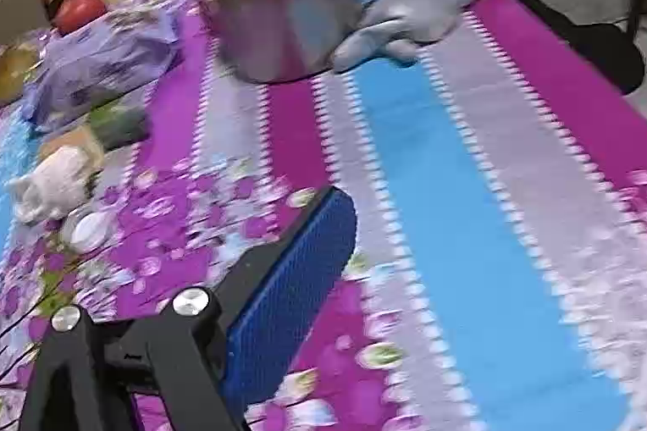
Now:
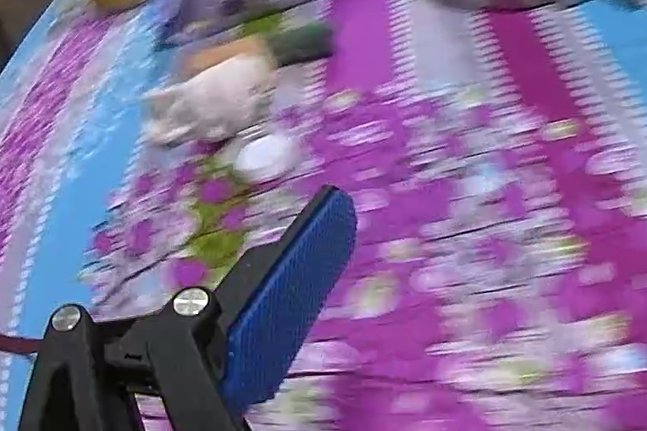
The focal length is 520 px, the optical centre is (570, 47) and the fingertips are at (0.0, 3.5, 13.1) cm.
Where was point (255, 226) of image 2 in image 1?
[80, 288]
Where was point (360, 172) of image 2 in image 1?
[150, 241]
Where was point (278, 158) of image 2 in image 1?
[97, 232]
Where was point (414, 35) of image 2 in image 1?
[209, 114]
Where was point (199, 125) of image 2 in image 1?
[45, 207]
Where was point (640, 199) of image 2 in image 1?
[357, 263]
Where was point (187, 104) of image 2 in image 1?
[35, 189]
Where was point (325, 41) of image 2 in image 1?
[142, 124]
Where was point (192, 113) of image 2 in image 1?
[39, 197]
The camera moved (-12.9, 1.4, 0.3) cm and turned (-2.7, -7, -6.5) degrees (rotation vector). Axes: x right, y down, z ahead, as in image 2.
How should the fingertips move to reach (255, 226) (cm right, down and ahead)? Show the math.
Match in image 1: (80, 288)
Lens distortion: too large to triangulate
Depth by eye ≈ 22.0 cm
Right of the camera ≈ -16.2 cm
Down from the camera ≈ 9.2 cm
Offset = (right, down, depth) - fingertips = (-16.2, 9.2, 22.0) - (0.0, 3.5, 13.1) = (-16.2, 5.7, 8.9) cm
Is that point where the fingertips would close? no
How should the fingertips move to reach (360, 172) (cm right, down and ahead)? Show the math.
Match in image 1: (150, 241)
Lens distortion: too large to triangulate
Depth by eye ≈ 25.9 cm
Right of the camera ≈ -11.4 cm
Down from the camera ≈ 6.7 cm
Offset = (right, down, depth) - fingertips = (-11.4, 6.7, 25.9) - (0.0, 3.5, 13.1) = (-11.4, 3.2, 12.8) cm
Is that point where the fingertips would close? no
